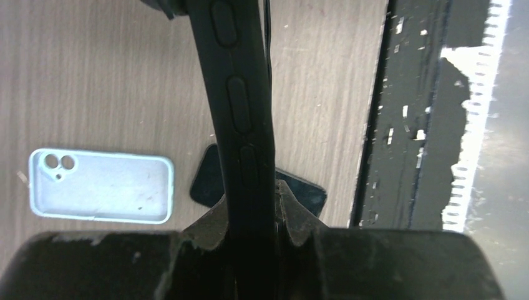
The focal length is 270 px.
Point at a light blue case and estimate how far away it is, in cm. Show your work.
Position in the image: (92, 185)
Edge pixels: (29, 181), (172, 191)
Apparent span = √((172 - 29)² + (191 - 181)²) = 143 px
Actual span ≈ 15.7 cm
Depth = focal length × actual span / apparent span = 270 × 15.7 / 143 = 29.6 cm
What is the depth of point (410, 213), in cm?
31.9
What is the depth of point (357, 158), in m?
0.31
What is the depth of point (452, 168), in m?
0.32
